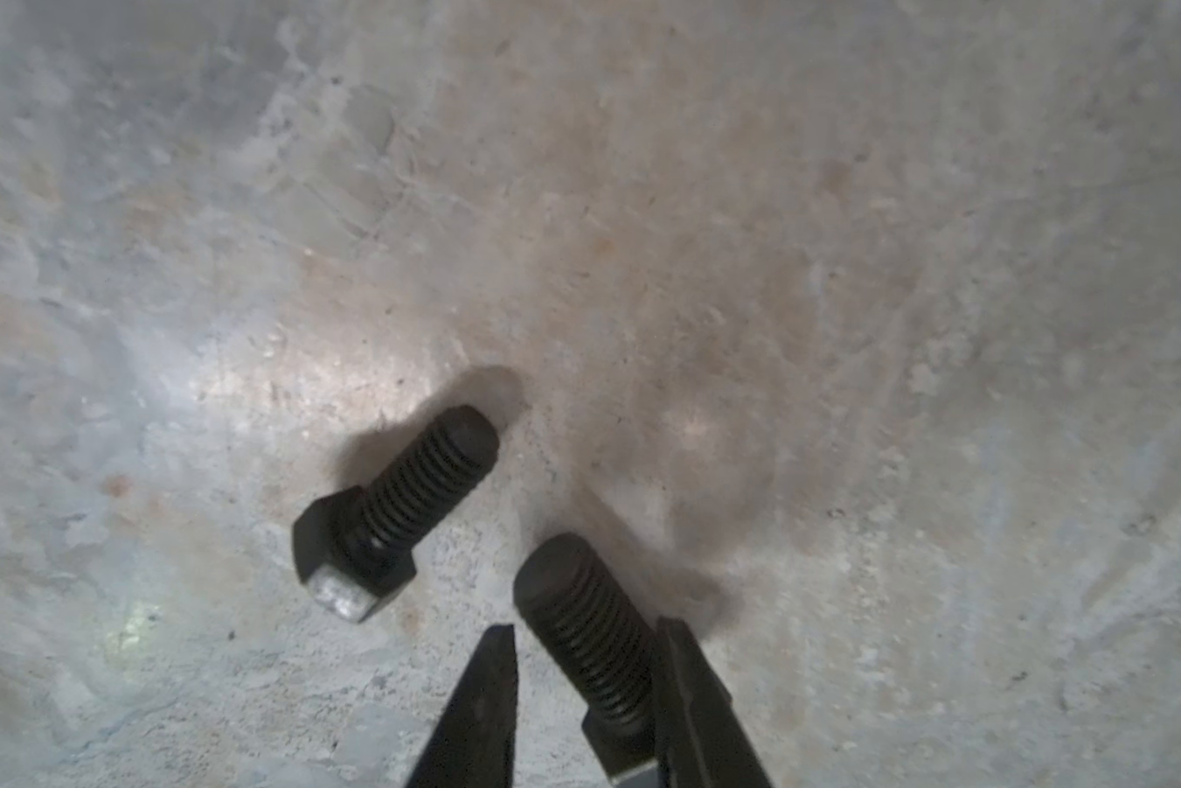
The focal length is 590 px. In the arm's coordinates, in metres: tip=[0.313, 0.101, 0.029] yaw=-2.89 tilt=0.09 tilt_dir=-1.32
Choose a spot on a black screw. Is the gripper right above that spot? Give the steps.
Black screw: at (577, 642)
Where the gripper would land: (575, 656)
Error right in the image: about 0.000 m
Error up in the image: about 0.002 m
Image right, in the arm's axes = (cos(yaw), sin(yaw)) = (cos(-2.89), sin(-2.89)) = (-0.969, -0.249)
Image up, in the arm's axes = (-sin(yaw), cos(yaw)) = (0.249, -0.969)
Move = error right * image right + error up * image up = 0.000 * (-0.969, -0.249) + 0.002 * (0.249, -0.969) = (0.000, -0.002) m
Target = tip + move = (0.313, 0.101) + (0.000, -0.002) = (0.313, 0.099) m
Distance to move = sqrt(0.000^2 + (-0.002)^2) = 0.002 m
Lined up (within 0.02 m)? 0.002 < 0.02, so yes
